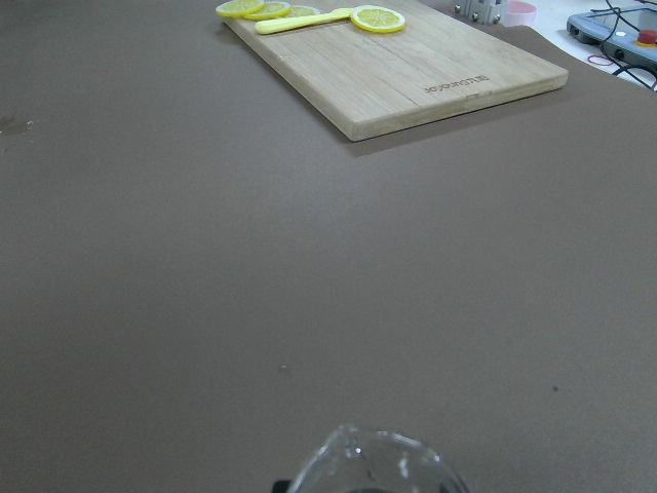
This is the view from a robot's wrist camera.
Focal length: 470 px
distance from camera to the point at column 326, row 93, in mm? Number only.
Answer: 405
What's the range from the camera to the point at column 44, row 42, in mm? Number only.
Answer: 526
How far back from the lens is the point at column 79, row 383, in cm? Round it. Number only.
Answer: 22
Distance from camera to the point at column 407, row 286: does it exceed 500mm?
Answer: Nope.
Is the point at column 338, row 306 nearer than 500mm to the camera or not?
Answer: Yep.
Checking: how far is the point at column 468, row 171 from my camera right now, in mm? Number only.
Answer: 351
